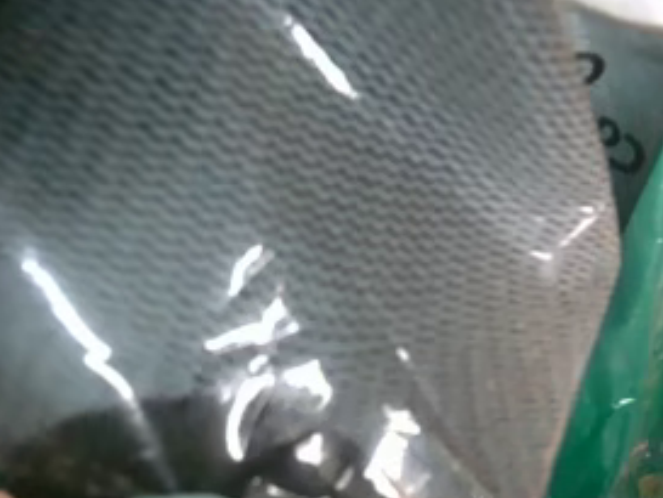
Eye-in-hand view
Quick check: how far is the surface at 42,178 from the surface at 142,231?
roughly 0.8 cm
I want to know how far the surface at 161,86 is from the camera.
roughly 5.9 cm
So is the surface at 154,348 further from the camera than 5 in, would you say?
no
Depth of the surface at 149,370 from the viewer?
roughly 5.9 cm
